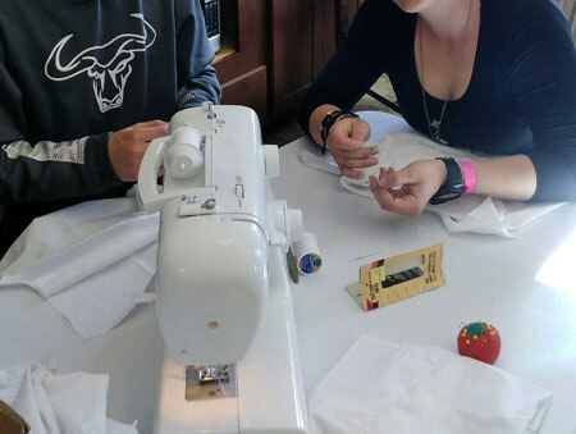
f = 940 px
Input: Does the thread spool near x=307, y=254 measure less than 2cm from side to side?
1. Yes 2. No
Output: 2
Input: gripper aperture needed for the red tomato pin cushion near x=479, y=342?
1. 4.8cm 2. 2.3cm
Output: 1
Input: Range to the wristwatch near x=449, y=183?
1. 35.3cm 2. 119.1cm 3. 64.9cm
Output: 2
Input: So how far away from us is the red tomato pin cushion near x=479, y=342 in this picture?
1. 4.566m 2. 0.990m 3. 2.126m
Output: 2
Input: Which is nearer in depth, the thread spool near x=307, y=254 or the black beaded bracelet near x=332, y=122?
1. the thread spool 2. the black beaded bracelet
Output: 1
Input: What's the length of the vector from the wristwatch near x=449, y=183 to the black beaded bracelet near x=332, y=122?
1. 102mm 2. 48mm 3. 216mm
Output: 3
